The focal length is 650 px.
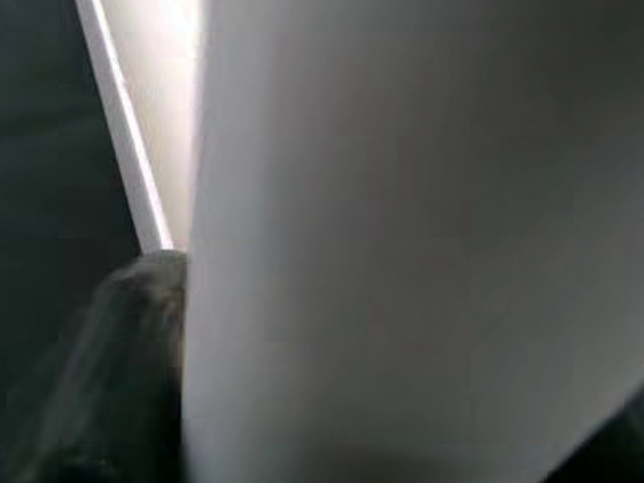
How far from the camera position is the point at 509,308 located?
68mm

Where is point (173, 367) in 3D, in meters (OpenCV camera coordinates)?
(-0.015, 0.012, 0.064)

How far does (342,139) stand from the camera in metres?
0.080

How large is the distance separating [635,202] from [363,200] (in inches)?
1.38

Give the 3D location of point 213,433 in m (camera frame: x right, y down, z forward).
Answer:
(-0.012, 0.020, 0.069)

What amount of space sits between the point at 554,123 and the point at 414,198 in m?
0.027

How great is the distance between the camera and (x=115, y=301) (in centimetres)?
6.8

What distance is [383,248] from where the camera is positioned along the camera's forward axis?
0.255ft

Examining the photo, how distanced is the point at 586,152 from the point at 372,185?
1.32 inches

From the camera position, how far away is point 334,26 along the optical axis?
2.47 inches

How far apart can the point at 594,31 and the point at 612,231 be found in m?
0.018

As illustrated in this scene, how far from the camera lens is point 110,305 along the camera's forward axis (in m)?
0.068

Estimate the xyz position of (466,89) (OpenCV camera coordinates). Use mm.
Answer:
(13, -14, 60)

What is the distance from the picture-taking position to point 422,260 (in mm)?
76

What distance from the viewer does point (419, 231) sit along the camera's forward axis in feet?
0.247

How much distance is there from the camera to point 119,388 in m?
0.060
